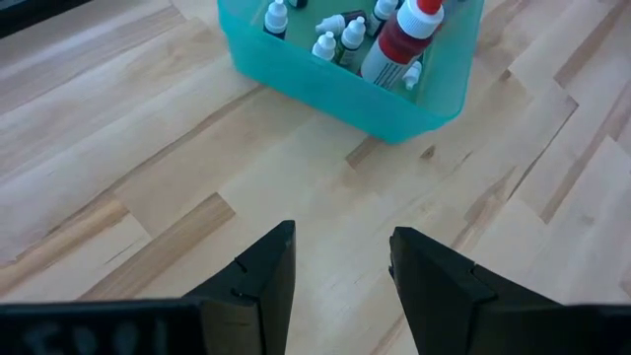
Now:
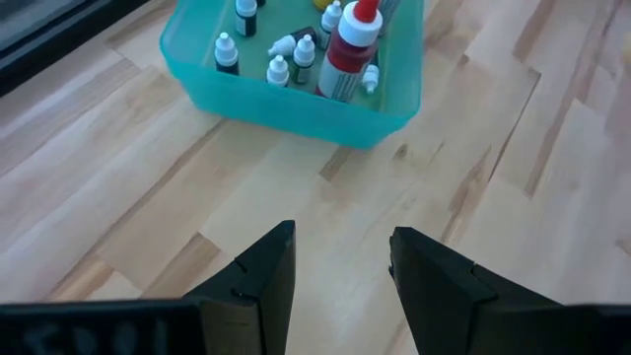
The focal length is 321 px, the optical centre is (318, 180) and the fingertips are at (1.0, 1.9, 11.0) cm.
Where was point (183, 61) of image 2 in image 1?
[235, 15]
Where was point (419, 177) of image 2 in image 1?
[441, 182]
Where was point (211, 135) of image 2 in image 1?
[246, 99]
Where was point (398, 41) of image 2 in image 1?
[448, 42]
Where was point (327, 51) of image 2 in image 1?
[379, 37]
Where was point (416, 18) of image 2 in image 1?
[473, 19]
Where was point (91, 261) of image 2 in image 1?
[108, 199]
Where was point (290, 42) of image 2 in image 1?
[340, 22]
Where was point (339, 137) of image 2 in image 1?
[371, 126]
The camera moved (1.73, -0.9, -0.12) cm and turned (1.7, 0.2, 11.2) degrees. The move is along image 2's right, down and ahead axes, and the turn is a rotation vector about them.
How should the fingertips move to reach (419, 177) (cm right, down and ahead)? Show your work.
Match in image 1: (441, 182)
Lens distortion: small
With the camera's turn undone = (441, 182) rotated by (-1.7, -0.2, -11.2) degrees = (439, 168)
Disparity in x = 439 - 419 = 20 px
Pixels from centre = 439 - 318 = 121 px
Depth = (focal length * move right - pixels from centre * move ahead) / disparity = (321 * 1.73 - 121 * (-0.12)) / 20 = (555.33 - (-14.52)) / 20 = 569.85 / 20 = 28.5 cm
Right of the camera = (x - centre x) * depth / focal length = (419 - 318) * 28.5 / 321 = 9.0 cm
Down from the camera = (y - centre y) * depth / focal length = (177 - 180) * 28.5 / 321 = -0.3 cm
From the fingertips = (right, down, depth) - fingertips = (9.0, -0.3, 28.5) - (1.0, 1.9, 11.0) = (8.0, -2.2, 17.5) cm
Between the fingers? no
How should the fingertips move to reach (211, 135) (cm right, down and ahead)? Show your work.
Match in image 1: (246, 99)
Lens distortion: small
With the camera's turn undone = (246, 99) rotated by (-1.7, -0.2, -11.2) degrees = (232, 124)
Disparity in x = 232 - 211 = 21 px
Pixels from centre = 232 - 318 = -86 px
Depth = (focal length * move right - pixels from centre * move ahead) / disparity = (321 * 1.73 - (-86) * (-0.12)) / 21 = (555.33 - 10.32) / 21 = 545.01 / 21 = 26.0 cm
Right of the camera = (x - centre x) * depth / focal length = (211 - 318) * 26.0 / 321 = -8.7 cm
Down from the camera = (y - centre y) * depth / focal length = (135 - 180) * 26.0 / 321 = -3.6 cm
From the fingertips = (right, down, depth) - fingertips = (-8.7, -3.6, 26.0) - (1.0, 1.9, 11.0) = (-9.7, -5.5, 15.0) cm
Between the fingers? no
